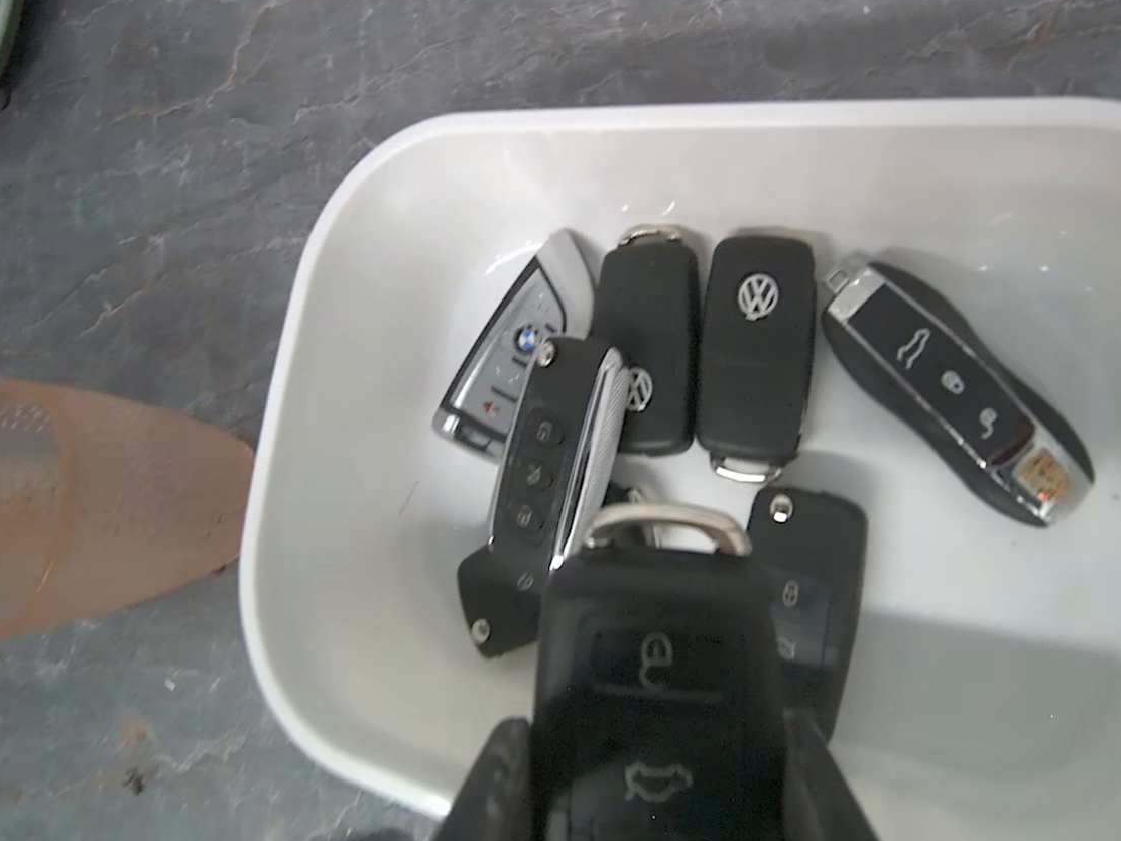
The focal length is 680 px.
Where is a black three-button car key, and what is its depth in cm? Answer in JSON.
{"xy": [661, 715], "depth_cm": 8.2}
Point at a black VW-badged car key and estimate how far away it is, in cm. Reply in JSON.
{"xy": [647, 278], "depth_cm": 21.5}
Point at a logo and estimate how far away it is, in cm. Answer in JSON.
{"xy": [755, 290], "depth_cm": 20.2}
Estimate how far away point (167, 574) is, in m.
0.238
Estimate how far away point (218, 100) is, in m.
0.322
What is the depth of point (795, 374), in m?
0.194
